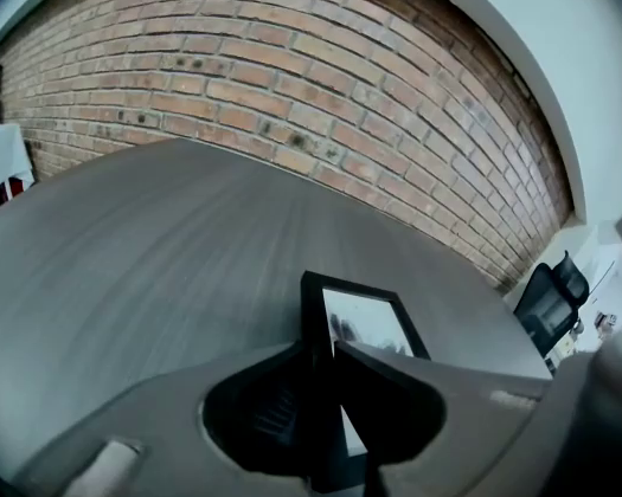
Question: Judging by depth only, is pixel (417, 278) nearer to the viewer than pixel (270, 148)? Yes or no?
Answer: yes

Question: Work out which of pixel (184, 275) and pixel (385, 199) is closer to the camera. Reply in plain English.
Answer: Pixel (184, 275) is nearer the lens.

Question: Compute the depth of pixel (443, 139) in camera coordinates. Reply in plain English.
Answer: 0.413 m or so.

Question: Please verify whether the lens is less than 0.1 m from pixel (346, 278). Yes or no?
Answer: no

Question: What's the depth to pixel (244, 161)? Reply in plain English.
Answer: 0.428 m from the camera.

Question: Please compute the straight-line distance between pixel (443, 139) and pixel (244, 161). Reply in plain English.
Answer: Just about 0.574 m.

